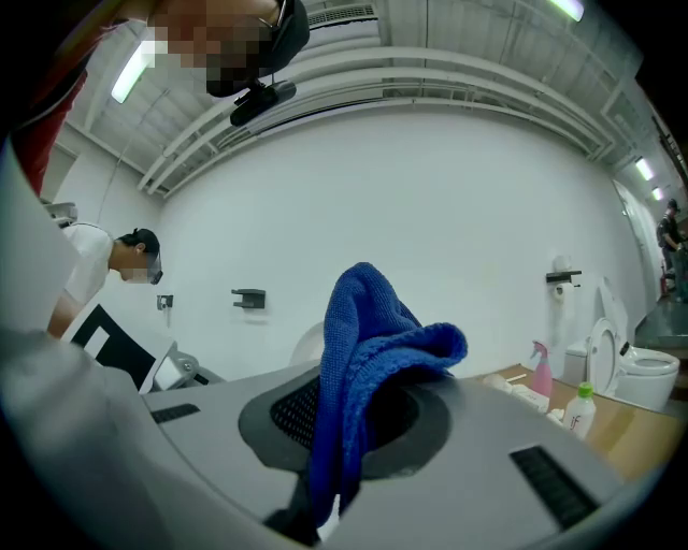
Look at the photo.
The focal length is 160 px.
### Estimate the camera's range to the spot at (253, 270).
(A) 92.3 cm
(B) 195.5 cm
A

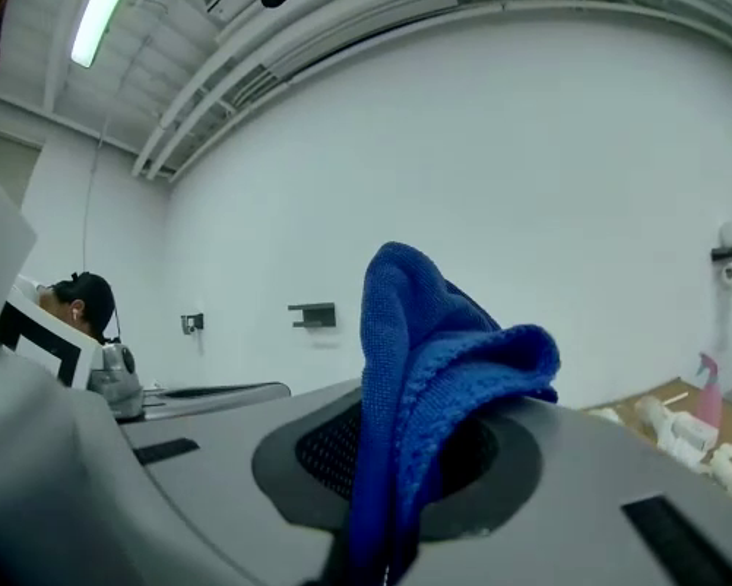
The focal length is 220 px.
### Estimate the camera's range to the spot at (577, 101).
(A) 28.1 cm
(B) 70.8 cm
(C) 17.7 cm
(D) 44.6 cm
D

